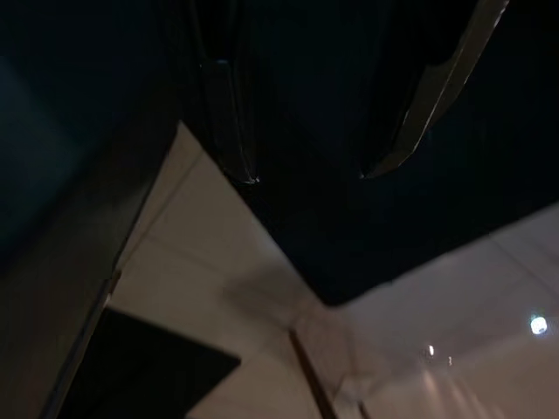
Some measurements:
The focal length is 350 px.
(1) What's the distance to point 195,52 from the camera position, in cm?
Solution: Its depth is about 7 cm.
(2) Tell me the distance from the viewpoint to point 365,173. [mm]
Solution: Depth: 105 mm.
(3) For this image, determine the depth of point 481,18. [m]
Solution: Roughly 0.06 m.
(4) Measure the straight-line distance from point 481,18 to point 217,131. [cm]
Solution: Straight line: 6 cm.
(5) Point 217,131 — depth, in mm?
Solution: Around 82 mm.
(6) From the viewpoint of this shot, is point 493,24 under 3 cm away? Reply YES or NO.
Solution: NO
